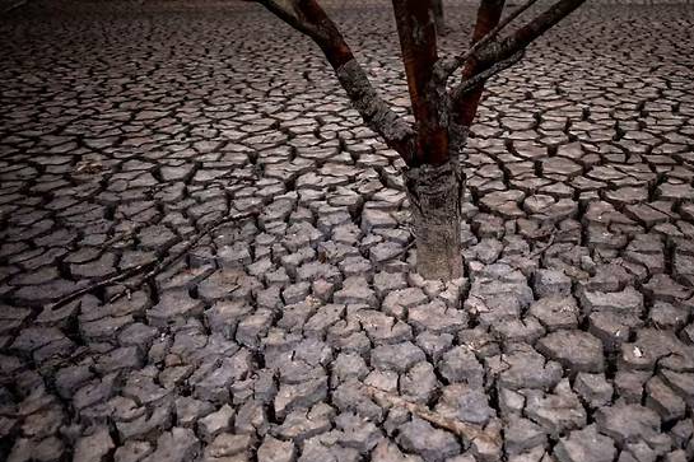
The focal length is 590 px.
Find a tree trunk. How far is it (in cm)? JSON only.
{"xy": [436, 218], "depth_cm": 187.6}
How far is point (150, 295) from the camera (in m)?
2.040
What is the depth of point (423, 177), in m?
1.774
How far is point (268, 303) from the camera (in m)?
1.989
